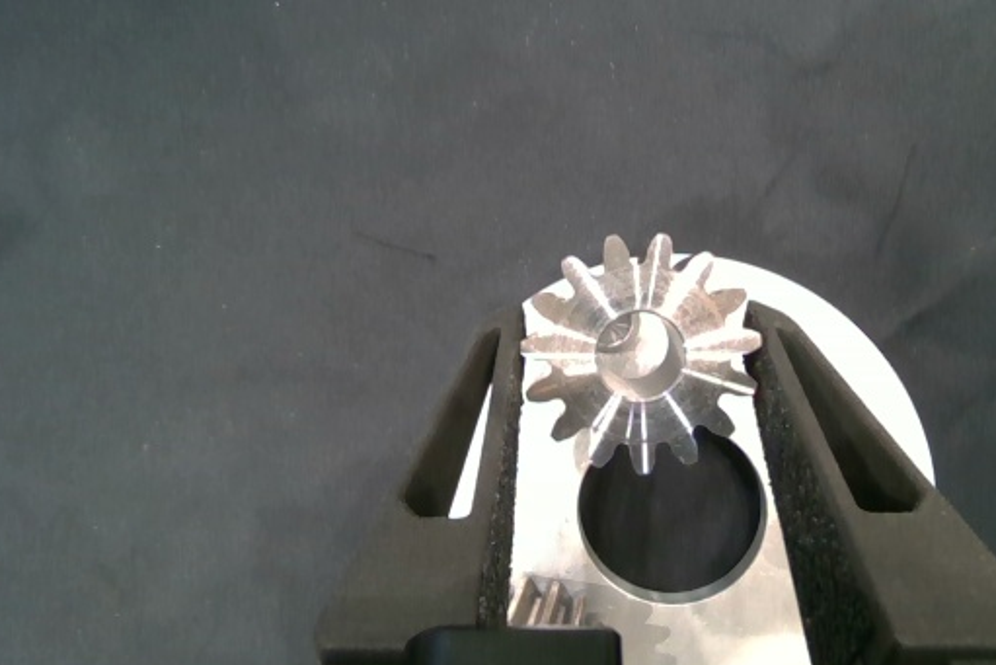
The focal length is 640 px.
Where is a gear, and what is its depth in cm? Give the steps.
Position in the image: (646, 342)
Edge pixels: (624, 444), (662, 235)
Size in pixels = √((662 − 624)² + (444 − 235)²) = 212 px
Physical size ≈ 3.7 cm
Depth = focal length × physical size ÷ size in pixels = 640 × 3.7 ÷ 212 = 11.2 cm
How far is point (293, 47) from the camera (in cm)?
18.4
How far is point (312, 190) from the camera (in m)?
0.185
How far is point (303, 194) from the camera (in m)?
0.185
